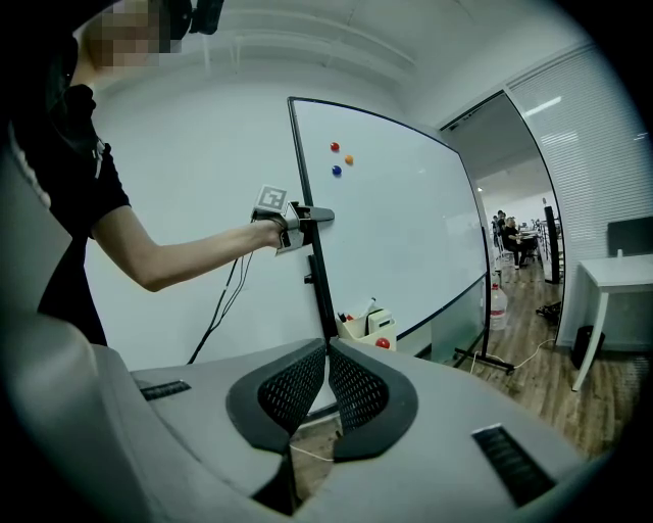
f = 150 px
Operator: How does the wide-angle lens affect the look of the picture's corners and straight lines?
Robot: The corners are darkened and straight lines look curved.
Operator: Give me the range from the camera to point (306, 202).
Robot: 36.1 centimeters
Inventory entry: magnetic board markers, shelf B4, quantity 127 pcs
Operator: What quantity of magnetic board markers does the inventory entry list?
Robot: 127 pcs
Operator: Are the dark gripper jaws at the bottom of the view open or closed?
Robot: Slightly open
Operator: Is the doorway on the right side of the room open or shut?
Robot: Open
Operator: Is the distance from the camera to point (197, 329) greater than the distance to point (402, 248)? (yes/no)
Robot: Yes
